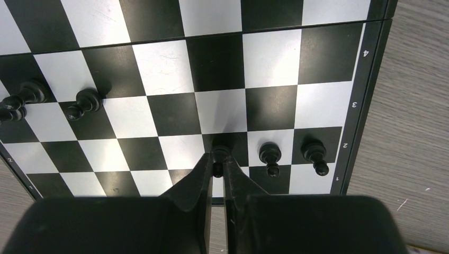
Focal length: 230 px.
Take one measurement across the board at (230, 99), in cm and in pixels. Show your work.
True size ≈ 21.0 cm
Opposite edges: (47, 99), (369, 99)
Size in pixels = 369 − 47 = 322 px
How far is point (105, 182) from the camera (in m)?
0.19
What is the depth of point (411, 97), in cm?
15.4
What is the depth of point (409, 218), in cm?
21.9
